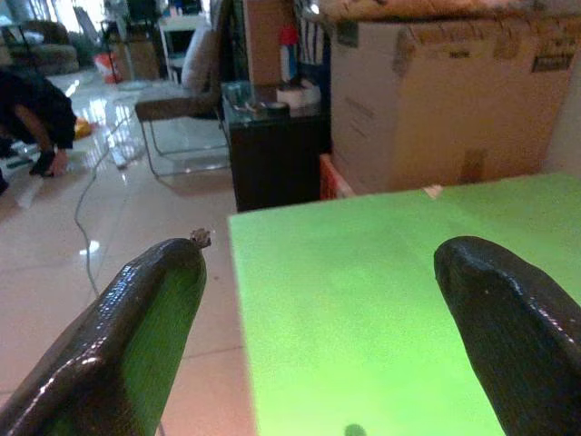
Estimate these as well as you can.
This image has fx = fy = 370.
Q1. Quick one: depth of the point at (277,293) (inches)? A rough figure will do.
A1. 16 in from the camera.

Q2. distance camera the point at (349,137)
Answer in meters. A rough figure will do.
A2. About 0.81 m from the camera.

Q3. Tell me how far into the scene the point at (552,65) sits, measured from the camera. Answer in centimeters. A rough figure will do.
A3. I'd say 61 cm.

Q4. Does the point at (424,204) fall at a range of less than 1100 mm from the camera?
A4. Yes

